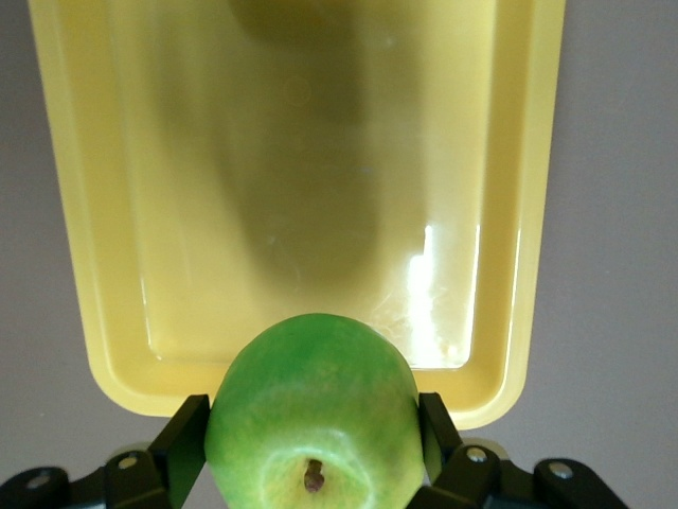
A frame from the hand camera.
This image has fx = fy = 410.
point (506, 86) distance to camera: 21.0cm
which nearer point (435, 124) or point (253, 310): Point (435, 124)
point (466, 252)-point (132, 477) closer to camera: Point (132, 477)
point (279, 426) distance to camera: 11.8cm
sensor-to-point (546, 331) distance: 25.3cm
